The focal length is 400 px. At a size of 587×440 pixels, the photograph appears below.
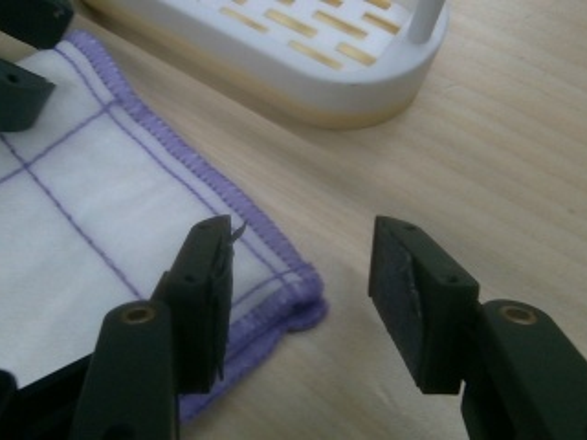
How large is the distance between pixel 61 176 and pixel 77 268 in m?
0.04

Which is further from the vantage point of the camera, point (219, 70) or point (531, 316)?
point (219, 70)

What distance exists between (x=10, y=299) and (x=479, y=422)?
0.13 meters

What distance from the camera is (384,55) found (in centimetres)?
12.7

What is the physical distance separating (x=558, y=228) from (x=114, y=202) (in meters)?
0.15

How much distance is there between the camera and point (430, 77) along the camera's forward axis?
156mm

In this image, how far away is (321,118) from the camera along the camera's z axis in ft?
0.46

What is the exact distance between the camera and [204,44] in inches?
5.57

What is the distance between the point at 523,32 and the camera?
16.6cm

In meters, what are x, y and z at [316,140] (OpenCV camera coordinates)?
(0.008, -0.029, 0.145)

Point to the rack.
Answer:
(309, 46)

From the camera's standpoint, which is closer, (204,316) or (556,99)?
(204,316)

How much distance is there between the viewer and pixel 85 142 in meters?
0.14

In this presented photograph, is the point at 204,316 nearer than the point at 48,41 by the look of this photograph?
Yes

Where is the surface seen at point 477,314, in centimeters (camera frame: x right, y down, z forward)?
(3.1, 1.6, 7.0)

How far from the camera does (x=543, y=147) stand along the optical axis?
0.482 feet

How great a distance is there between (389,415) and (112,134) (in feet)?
0.43

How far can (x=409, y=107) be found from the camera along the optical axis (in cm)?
15.1
